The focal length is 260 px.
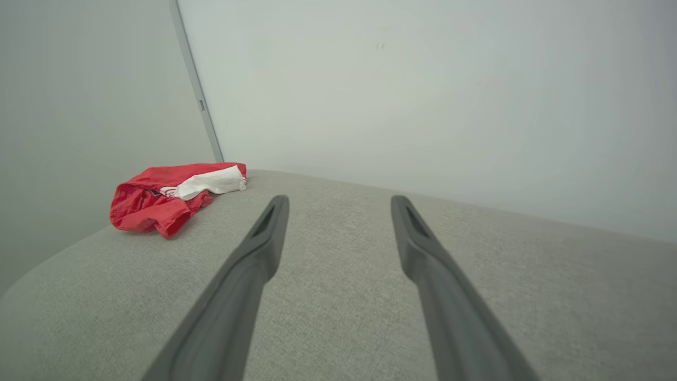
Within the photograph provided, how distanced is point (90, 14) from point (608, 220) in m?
1.285

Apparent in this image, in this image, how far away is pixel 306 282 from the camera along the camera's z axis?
277 millimetres

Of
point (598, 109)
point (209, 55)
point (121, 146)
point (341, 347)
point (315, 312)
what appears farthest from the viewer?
point (209, 55)

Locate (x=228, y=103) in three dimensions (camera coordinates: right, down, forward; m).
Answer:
(-0.379, -0.295, 0.896)

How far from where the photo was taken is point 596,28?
35.6 centimetres

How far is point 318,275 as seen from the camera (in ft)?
0.929

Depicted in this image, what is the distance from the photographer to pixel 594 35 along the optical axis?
36.0 cm

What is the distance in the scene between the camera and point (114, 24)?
697 millimetres

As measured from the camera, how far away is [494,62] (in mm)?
444

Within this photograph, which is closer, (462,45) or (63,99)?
(462,45)

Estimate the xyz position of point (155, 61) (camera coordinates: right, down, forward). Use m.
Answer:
(-0.580, -0.406, 0.800)

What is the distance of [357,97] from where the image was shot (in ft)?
2.023

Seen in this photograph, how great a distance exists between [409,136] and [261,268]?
1.825 feet

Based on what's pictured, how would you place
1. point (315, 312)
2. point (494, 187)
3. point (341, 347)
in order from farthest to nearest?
point (494, 187), point (315, 312), point (341, 347)

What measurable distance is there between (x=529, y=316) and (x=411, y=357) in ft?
0.369

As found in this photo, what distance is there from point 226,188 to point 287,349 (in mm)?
385

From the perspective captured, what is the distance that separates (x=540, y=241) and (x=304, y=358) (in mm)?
301

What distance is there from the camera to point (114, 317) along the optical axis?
10.68 inches

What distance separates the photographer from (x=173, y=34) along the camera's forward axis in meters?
0.831

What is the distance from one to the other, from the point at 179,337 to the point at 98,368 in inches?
11.25

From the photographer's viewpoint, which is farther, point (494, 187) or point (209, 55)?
point (209, 55)

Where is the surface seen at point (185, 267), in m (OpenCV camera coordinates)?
(-0.192, 0.101, 0.323)

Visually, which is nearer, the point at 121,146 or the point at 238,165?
the point at 238,165
